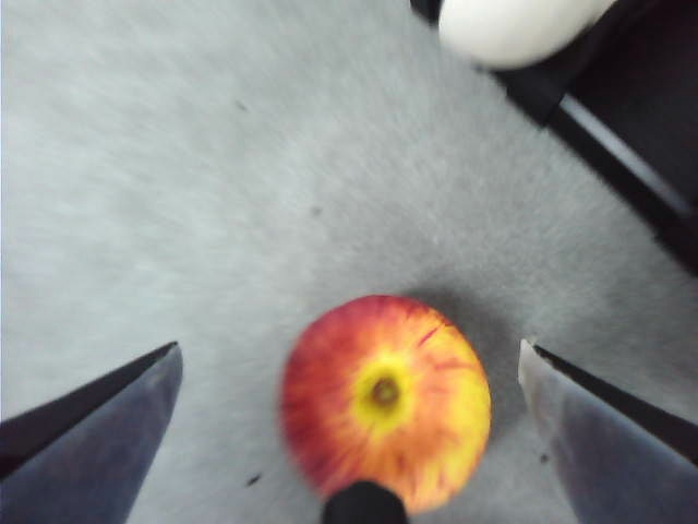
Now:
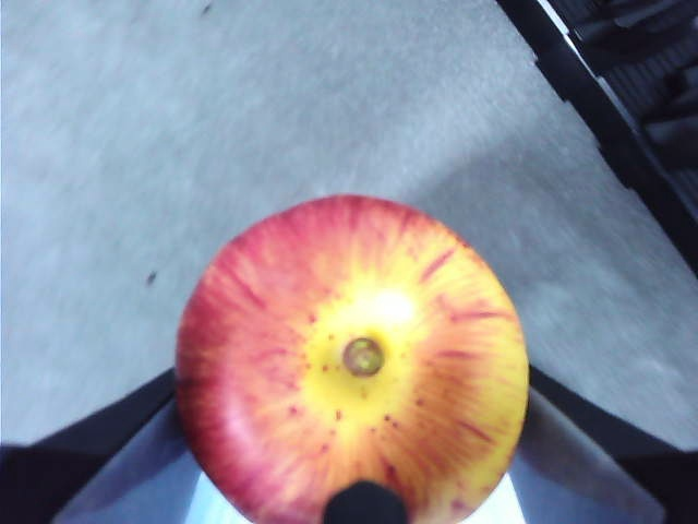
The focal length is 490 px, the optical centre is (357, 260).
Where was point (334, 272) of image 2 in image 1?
moved
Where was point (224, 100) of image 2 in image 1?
[319, 295]
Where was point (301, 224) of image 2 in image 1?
moved
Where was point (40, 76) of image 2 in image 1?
[163, 283]
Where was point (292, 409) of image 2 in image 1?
moved
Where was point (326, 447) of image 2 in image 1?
moved
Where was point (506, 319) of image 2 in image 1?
moved
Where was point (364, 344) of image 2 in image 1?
moved
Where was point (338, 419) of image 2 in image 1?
moved
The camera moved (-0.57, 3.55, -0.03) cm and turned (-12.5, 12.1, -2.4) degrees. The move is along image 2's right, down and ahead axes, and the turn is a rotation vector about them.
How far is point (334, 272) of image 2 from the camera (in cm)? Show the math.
Match in image 1: it moved, so can't triangulate
Depth by eye ≈ 9.5 cm
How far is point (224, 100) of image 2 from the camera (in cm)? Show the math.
Match in image 1: (319, 295)
Lens distortion: small
Corrected for the turn = (319, 295) rotated by (12.5, -12.1, 2.4) degrees = (211, 182)
Shift in y = 182 - 100 = 82 px
Pixels from centre = 182 - 260 = -78 px
Depth = (focal length · move down - pixels from centre · move ahead) / shift = (490 · 3.55 - (-78) · (-0.03)) / 82 = (1739.5 - 2.34) / 82 = 1737.16 / 82 = 21.2 cm
